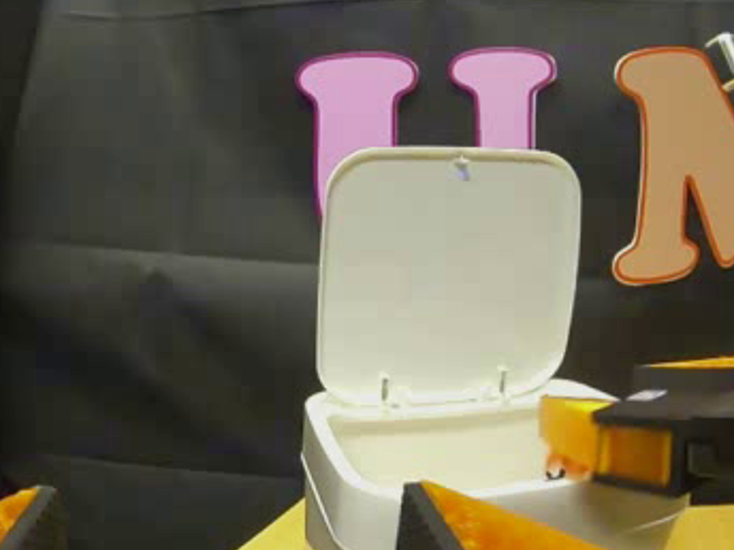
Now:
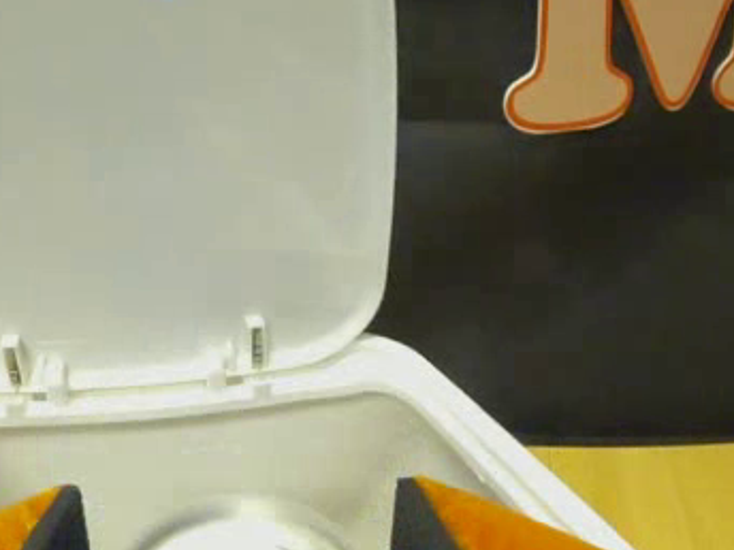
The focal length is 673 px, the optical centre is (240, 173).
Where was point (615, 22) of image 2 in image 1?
[689, 208]
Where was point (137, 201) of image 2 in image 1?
[460, 315]
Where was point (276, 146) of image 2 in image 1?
[524, 290]
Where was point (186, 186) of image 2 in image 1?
[483, 309]
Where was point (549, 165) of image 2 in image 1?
[642, 303]
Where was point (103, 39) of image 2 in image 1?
[457, 236]
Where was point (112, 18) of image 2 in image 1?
[462, 226]
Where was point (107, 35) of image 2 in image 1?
[460, 235]
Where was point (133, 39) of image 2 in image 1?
[470, 237]
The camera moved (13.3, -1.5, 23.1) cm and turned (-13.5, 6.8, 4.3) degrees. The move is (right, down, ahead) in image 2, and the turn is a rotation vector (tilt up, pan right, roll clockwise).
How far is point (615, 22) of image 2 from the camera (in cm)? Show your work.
In image 1: (689, 208)
Lens distortion: too large to triangulate
Estimated depth ≈ 45.4 cm
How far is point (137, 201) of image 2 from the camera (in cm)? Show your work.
In image 1: (460, 315)
Lens distortion: too large to triangulate
Estimated depth ≈ 22.2 cm
